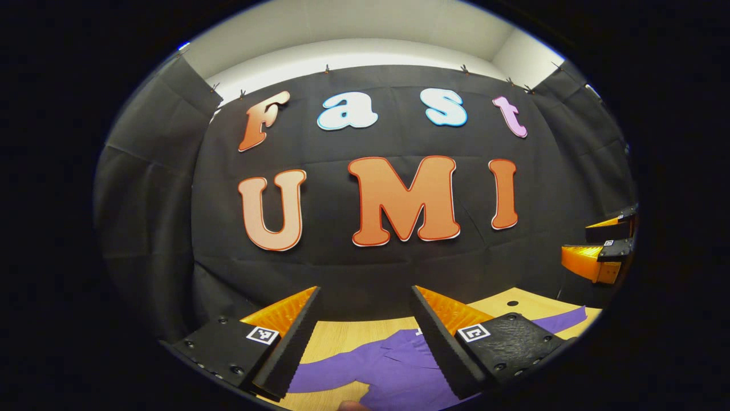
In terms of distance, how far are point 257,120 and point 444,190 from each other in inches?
35.21

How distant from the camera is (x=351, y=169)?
2.003ft

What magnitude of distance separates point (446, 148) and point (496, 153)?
0.265 meters

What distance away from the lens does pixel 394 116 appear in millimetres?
628

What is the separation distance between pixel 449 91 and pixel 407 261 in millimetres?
886

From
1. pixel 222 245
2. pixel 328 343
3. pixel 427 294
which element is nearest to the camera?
pixel 427 294

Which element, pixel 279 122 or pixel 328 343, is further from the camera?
pixel 279 122

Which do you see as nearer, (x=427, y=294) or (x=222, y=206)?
(x=427, y=294)

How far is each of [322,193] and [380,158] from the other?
0.243 metres

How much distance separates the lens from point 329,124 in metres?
0.636

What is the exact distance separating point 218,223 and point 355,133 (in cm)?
74.1

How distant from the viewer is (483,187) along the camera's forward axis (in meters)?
0.598

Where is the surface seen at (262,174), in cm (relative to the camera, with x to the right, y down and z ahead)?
(-41.0, -15.7, 63.6)

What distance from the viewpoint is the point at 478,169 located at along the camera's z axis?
60.0 cm

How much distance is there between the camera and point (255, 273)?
2.054 feet

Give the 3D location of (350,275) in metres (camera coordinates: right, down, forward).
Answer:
(-0.052, 0.275, 0.624)

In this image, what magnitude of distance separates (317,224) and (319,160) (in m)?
0.262

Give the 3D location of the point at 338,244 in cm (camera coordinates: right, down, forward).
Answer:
(-9.1, 13.6, 61.8)

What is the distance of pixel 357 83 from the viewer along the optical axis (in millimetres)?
638

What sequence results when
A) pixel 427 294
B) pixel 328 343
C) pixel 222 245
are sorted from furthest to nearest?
pixel 222 245 > pixel 328 343 > pixel 427 294

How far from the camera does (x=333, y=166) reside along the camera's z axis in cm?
62.3

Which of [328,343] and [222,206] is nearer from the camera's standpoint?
[328,343]

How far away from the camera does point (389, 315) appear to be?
641 mm
